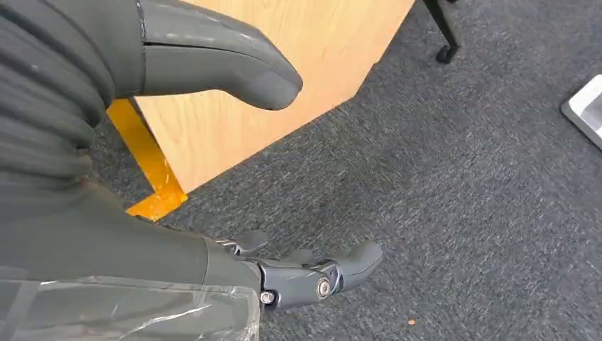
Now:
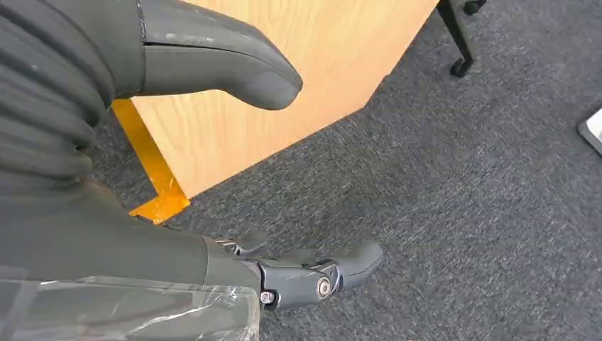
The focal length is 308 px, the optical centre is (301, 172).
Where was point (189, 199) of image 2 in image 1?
[186, 194]
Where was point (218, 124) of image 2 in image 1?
[214, 114]
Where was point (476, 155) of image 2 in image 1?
[466, 139]
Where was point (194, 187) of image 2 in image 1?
[191, 181]
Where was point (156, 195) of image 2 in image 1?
[153, 191]
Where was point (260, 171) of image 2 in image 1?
[255, 163]
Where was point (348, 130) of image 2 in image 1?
[340, 119]
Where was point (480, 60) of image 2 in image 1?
[464, 46]
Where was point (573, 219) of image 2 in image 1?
[560, 196]
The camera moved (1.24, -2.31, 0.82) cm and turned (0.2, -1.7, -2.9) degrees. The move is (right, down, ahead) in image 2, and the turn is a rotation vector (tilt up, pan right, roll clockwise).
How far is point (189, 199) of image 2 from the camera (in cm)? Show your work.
In image 1: (186, 194)
Lens distortion: small
Corrected for the turn = (186, 194) rotated by (-0.2, 1.7, 2.9) degrees = (195, 189)
Disparity in y = 189 − 199 = -10 px
Pixels from centre = 189 − 172 = 17 px
Depth = (focal length × move down − pixels from centre × move ahead) / disparity = (308 × (-2.31) − 17 × 0.82) / (-10) = (-711.48 − 13.94) / (-10) = -725.42 / (-10) = 72.5 cm
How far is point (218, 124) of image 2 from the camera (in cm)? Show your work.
In image 1: (214, 114)
Lens distortion: small
Corrected for the turn = (214, 114) rotated by (-0.2, 1.7, 2.9) degrees = (227, 111)
Disparity in y = 111 − 124 = -13 px
Pixels from centre = 111 − 172 = -61 px
Depth = (focal length × move down − pixels from centre × move ahead) / disparity = (308 × (-2.31) − (-61) × 0.82) / (-13) = (-711.48 − (-50.02)) / (-13) = -661.46 / (-13) = 50.9 cm
